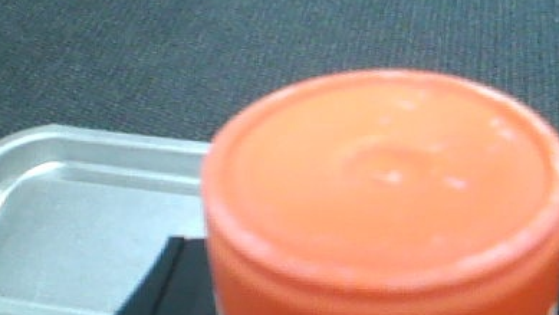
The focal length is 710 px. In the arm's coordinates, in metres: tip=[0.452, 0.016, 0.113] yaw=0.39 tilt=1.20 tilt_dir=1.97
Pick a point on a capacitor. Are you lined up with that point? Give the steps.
Capacitor: pixel (387, 200)
Going straight down, the gripper lands at: (381, 264)
Gap right in the picture ≈ 0.000 m
Gap up in the picture ≈ -0.019 m (measured parallel to the ground, though from here the point appears above the landing spot)
Picture right, in the arm's axes = (cos(yaw), sin(yaw)) = (cos(0.39), sin(0.39)) = (0.925, 0.380)
Picture up, in the arm's axes = (-sin(yaw), cos(yaw)) = (-0.380, 0.925)
Move = gap right × picture right + gap up × picture up = 0.000 × (0.925, 0.380) + (-0.019) × (-0.380, 0.925) = (0.007, -0.018) m
Target = tip + move = (0.452, 0.016) + (0.007, -0.018) = (0.459, -0.002) m
Distance to move = √(0.007² + (-0.018)²) = 0.019 m
Lined up (within 0.02 m)? 0.019 < 0.02, so yes
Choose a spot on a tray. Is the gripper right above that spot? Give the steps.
Tray: pixel (51, 227)
Going straight down, the gripper lands at: (381, 264)
Gap right in the picture ≈ -0.079 m
Gap up in the picture ≈ 0.036 m
Picture right, in the arm's axes = (cos(yaw), sin(yaw)) = (cos(0.39), sin(0.39)) = (0.925, 0.380)
Picture up, in the arm's axes = (-sin(yaw), cos(yaw)) = (-0.380, 0.925)
Move = gap right × picture right + gap up × picture up = -0.079 × (0.925, 0.380) + 0.036 × (-0.380, 0.925) = (-0.087, 0.003) m
Target = tip + move = (0.452, 0.016) + (-0.087, 0.003) = (0.365, 0.019) m
Distance to move = √((-0.087)² + 0.003²) = 0.087 m
Lined up (within 0.02 m)? 0.087 ≥ 0.02, so no
